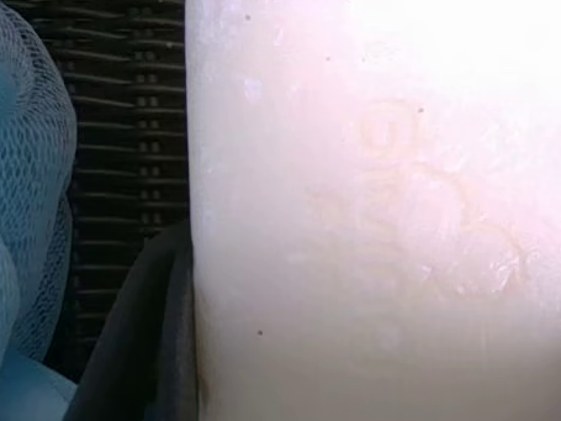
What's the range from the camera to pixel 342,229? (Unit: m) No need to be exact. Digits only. 0.11
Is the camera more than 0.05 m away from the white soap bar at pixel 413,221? Yes.
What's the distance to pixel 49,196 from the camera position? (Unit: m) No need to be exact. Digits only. 0.15
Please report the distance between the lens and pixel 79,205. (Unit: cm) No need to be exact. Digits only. 20
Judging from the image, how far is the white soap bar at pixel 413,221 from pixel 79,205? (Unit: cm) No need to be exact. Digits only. 11
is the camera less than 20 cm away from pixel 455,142 Yes.
